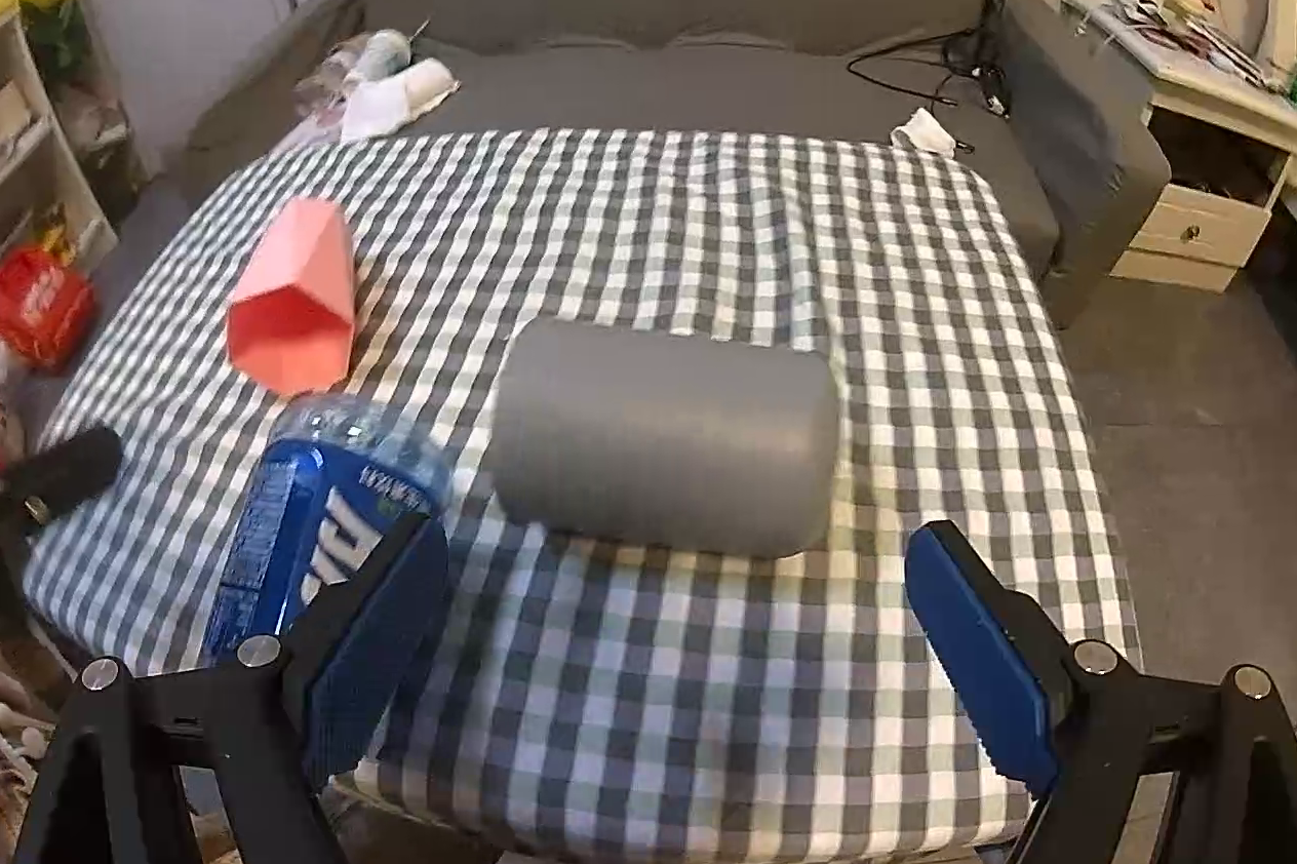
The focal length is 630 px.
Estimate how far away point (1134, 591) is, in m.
0.65
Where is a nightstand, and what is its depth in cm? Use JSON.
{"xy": [1212, 221], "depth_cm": 88.7}
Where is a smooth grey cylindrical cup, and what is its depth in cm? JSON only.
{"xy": [625, 434], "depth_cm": 17.8}
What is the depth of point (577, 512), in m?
0.19
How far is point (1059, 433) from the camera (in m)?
0.24
